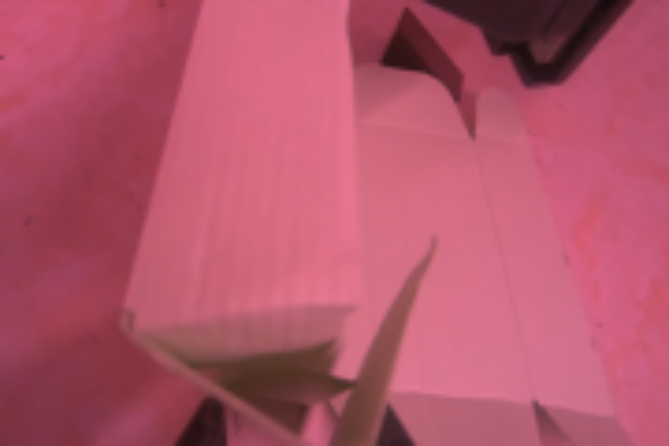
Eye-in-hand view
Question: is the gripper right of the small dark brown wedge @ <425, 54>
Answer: no

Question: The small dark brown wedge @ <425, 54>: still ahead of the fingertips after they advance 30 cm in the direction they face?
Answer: no

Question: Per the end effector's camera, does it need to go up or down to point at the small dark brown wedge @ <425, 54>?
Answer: up

